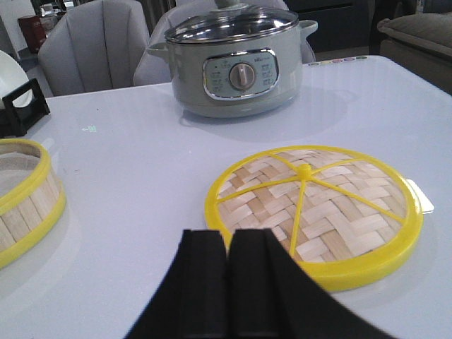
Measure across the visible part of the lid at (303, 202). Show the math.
Physical size ~ 21.7 cm
Endpoints: (227, 169), (411, 250)
Size in pixels = sqrt((411 - 227)**2 + (250 - 169)**2) = 201 px
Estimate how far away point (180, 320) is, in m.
0.07
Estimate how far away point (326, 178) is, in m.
0.36
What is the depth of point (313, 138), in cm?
52.5
